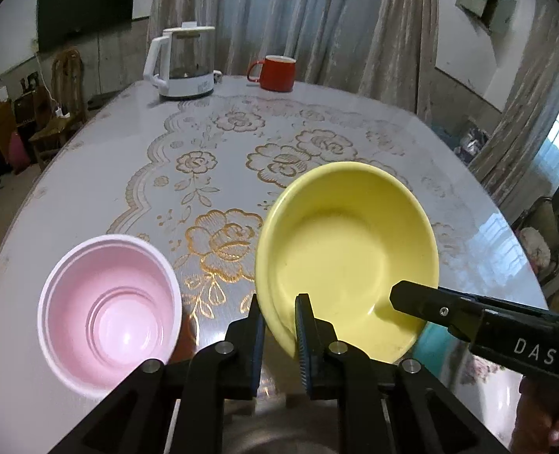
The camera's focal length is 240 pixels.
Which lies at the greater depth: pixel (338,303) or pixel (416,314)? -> pixel (338,303)
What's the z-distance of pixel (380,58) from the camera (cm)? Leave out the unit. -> 131.5
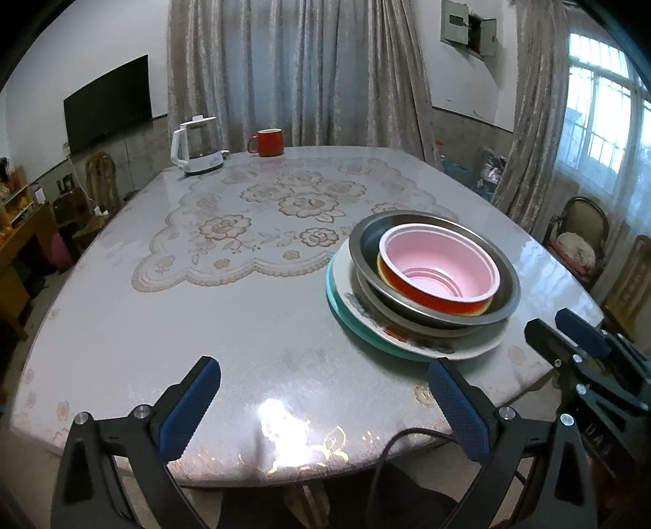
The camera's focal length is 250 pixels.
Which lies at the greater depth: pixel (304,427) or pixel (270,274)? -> pixel (270,274)
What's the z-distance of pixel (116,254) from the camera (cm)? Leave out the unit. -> 33.0
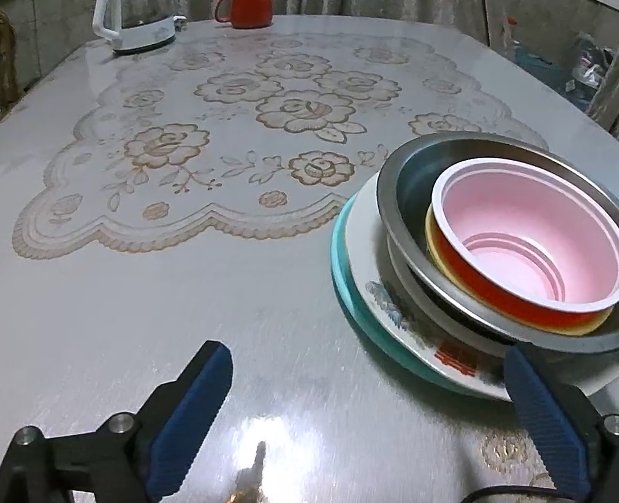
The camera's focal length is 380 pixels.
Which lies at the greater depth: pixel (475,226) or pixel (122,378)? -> pixel (475,226)
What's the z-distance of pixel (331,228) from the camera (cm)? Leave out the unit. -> 26.6
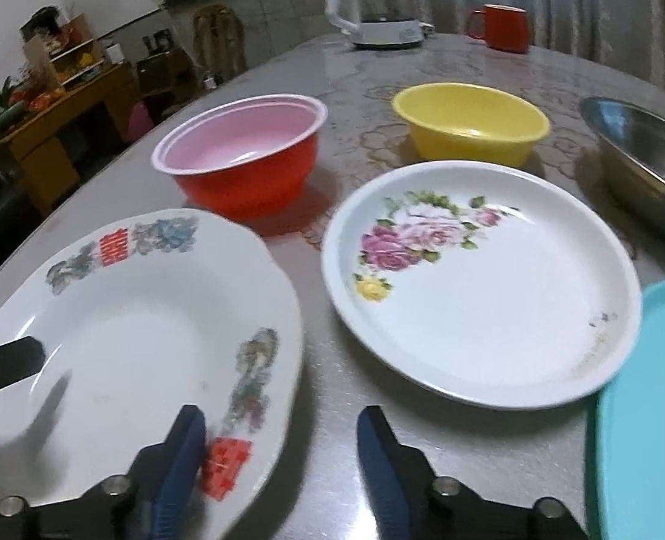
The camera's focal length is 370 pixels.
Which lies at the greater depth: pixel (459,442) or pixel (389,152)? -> pixel (389,152)
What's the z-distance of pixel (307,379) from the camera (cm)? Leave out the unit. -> 15.2
